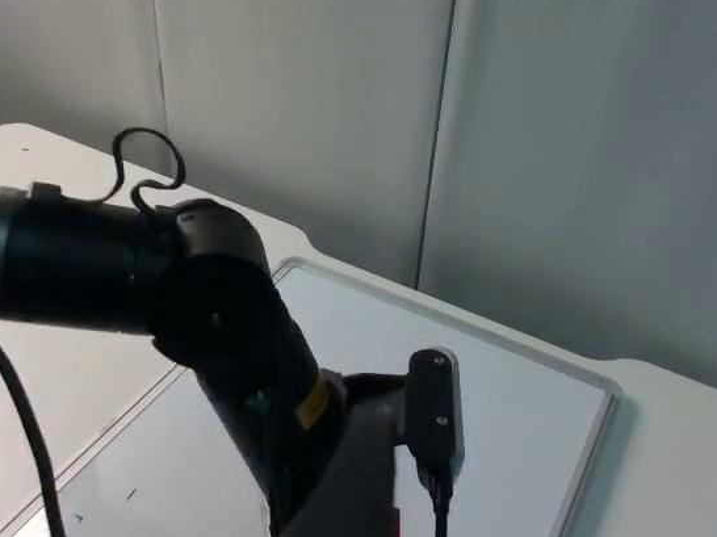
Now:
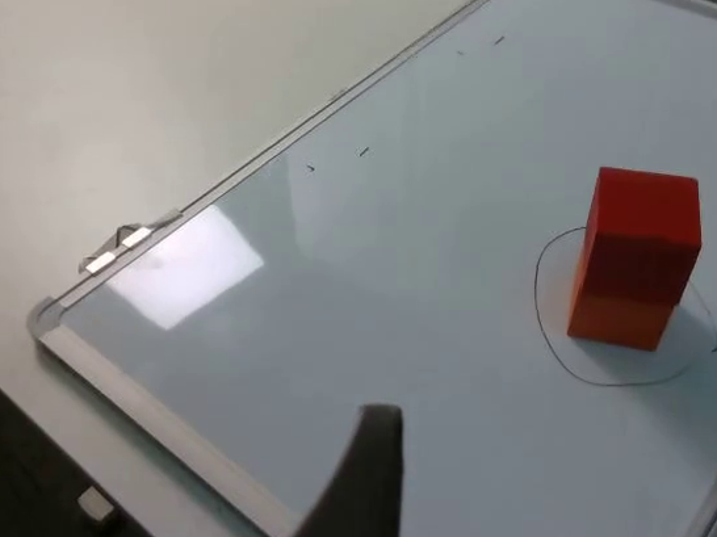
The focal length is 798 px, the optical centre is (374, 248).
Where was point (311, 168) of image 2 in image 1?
[80, 518]
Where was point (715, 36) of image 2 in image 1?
[437, 339]
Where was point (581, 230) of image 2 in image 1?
out of view
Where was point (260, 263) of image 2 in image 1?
out of view
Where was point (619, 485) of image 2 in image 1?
out of view
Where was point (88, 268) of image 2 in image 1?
out of view
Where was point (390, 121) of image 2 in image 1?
[160, 450]
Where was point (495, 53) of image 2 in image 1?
hidden
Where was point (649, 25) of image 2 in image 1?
[386, 330]
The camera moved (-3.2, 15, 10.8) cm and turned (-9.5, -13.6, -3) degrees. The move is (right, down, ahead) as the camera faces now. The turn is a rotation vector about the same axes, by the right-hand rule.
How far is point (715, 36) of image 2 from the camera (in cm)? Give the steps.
Match in image 1: (437, 339)
Lens distortion: small
Corrected for the turn = (437, 339) rotated by (9.5, 13.6, 3) degrees = (633, 215)
Disparity in y = 215 - 36 = 179 px
Pixels from centre = 215 - 248 = -33 px
Depth = (focal length × move down - pixels from centre × move ahead) / disparity = (798 × 15 - (-33) × 10.8) / 179 = (11970 - (-356.4)) / 179 = 12326.4 / 179 = 68.9 cm
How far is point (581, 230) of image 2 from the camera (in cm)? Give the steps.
Match in image 1: out of view, so can't triangulate
Depth ≈ 53.8 cm
